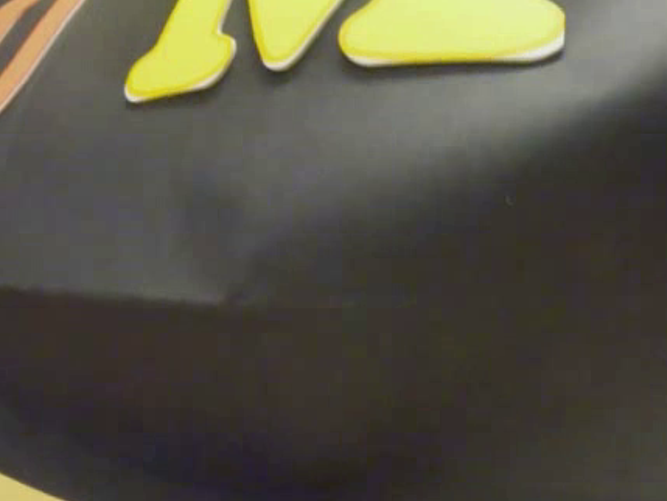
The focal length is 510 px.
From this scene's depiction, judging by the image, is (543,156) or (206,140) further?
(206,140)

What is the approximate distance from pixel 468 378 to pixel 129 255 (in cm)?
23.4

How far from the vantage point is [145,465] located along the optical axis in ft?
1.050

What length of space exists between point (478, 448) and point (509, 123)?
0.211 m

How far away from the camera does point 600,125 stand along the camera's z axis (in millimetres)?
237

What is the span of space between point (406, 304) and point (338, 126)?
12.0cm

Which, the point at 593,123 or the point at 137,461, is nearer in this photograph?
the point at 593,123

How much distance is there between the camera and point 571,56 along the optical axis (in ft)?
0.810

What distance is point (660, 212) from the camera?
0.229 m

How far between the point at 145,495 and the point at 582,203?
382 mm

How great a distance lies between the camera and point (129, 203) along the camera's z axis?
32.0 centimetres

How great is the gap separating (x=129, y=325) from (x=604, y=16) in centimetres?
36.9

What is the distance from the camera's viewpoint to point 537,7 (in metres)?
0.259

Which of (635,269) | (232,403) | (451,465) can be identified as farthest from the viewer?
(232,403)

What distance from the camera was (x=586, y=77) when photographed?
0.242 meters

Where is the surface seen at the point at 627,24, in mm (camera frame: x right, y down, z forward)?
(159, -167, 239)

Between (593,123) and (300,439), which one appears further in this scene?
(300,439)

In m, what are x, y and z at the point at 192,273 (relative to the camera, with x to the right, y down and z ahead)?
(-0.089, 0.012, 0.297)

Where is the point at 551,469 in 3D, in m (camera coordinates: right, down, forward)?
(0.119, 0.147, 0.244)

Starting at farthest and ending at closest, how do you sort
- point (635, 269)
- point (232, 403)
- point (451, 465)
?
point (232, 403)
point (451, 465)
point (635, 269)

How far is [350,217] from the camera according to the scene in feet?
0.891

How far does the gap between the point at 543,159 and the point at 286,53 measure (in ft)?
0.593

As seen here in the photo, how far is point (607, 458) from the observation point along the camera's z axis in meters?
0.235
